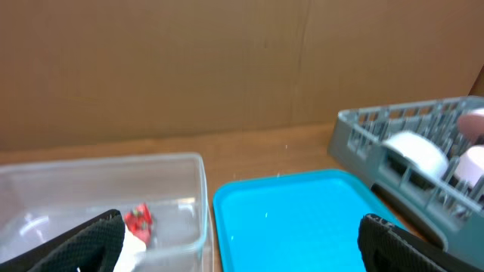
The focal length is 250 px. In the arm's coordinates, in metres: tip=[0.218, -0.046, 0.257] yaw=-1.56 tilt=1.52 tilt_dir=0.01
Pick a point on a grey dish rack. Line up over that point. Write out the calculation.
Grey dish rack: pixel (437, 202)
Going straight down, the gripper lands: below the image
Offset right in the image ~ 0.315 m
Offset up in the image ~ 0.217 m
Image right, in the arm's axes = (cos(yaw), sin(yaw)) = (cos(-1.56), sin(-1.56)) = (0.011, -1.000)
Image up, in the arm's axes = (-sin(yaw), cos(yaw)) = (1.000, 0.011)
Move = offset right * image right + offset up * image up = 0.315 * (0.011, -1.000) + 0.217 * (1.000, 0.011) = (0.220, -0.313) m
Goal = tip + move = (0.218, -0.046) + (0.220, -0.313) = (0.438, -0.359) m
Distance to move = sqrt(0.220**2 + (-0.313)**2) = 0.383 m
Lined up already (within 0.02 m)? 0.383 >= 0.02, so no
